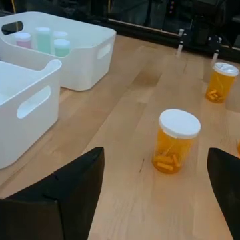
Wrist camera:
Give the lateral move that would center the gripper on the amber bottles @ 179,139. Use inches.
Best guess: 1.4 inches to the right.
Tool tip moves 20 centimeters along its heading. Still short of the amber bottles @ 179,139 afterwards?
No
